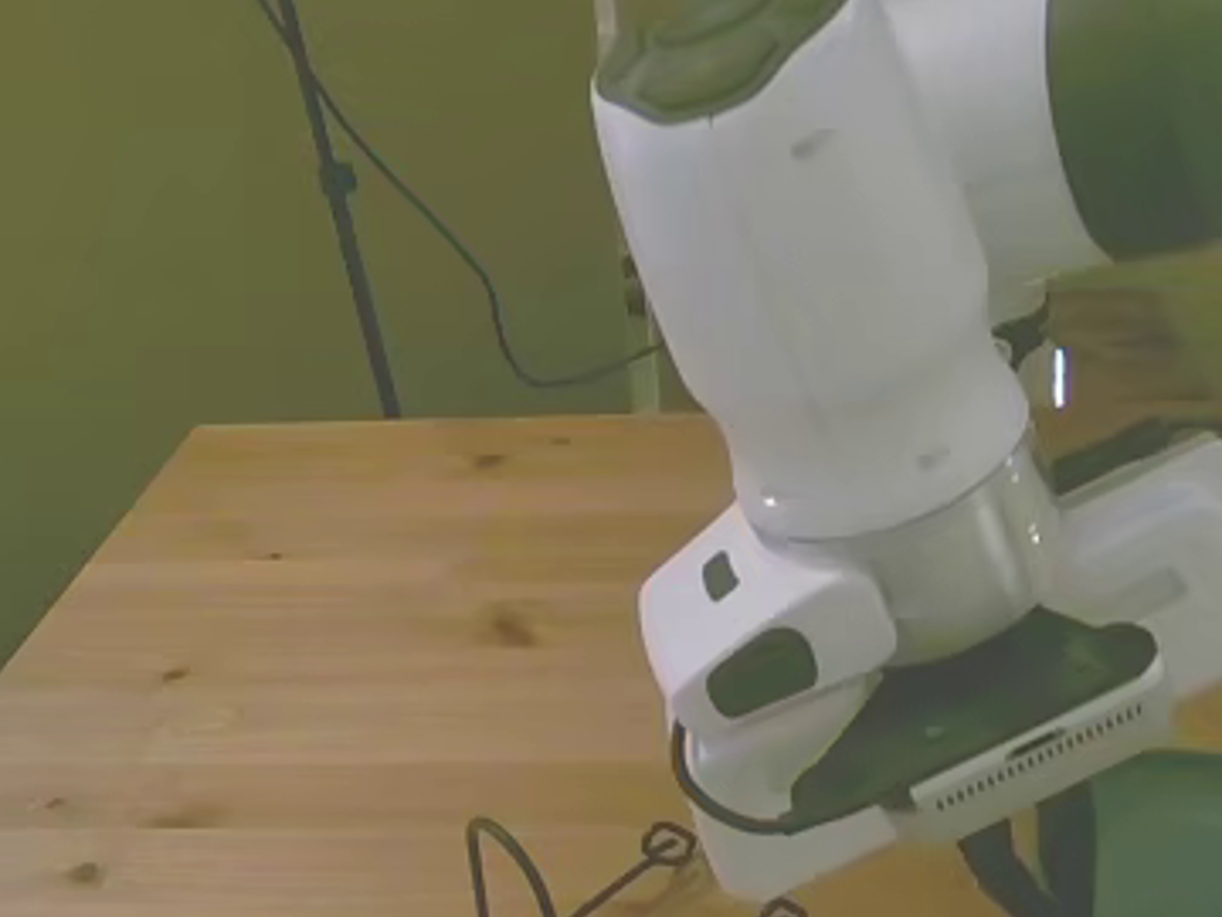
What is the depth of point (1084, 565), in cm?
39.3
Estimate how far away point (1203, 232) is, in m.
0.378
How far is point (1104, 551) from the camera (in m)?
0.393
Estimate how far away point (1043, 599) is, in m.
0.396
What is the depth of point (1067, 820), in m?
0.447
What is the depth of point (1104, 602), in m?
0.405
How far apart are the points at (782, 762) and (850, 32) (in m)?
0.214
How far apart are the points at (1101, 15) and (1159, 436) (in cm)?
12.1
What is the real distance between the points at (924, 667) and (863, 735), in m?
0.035
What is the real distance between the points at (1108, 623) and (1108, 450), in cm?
5.4
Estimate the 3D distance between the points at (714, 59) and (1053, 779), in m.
0.259
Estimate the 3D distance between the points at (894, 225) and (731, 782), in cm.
17.8
